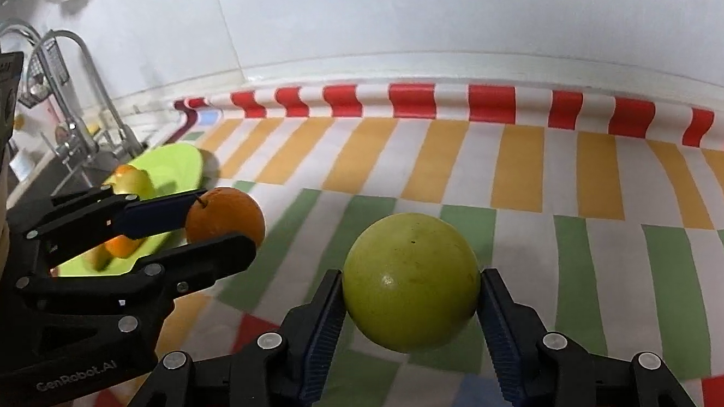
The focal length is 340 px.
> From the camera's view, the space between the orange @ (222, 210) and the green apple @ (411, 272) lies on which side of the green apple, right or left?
left
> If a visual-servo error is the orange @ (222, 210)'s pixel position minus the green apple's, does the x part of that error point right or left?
left
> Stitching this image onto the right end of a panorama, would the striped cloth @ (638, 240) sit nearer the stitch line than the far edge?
no
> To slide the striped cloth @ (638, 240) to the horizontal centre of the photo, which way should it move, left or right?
left
